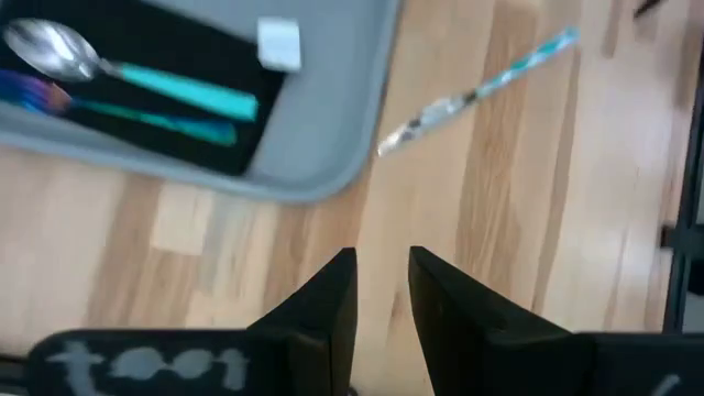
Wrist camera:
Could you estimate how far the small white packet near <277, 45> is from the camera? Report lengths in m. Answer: 0.307 meters.
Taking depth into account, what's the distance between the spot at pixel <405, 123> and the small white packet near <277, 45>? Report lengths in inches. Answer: 5.2 inches.
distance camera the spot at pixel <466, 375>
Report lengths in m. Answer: 0.066 meters.
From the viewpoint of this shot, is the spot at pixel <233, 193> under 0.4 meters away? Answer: Yes.
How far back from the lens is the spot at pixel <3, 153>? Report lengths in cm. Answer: 28.8 centimeters.
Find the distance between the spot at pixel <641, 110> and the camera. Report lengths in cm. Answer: 36.5 centimeters.
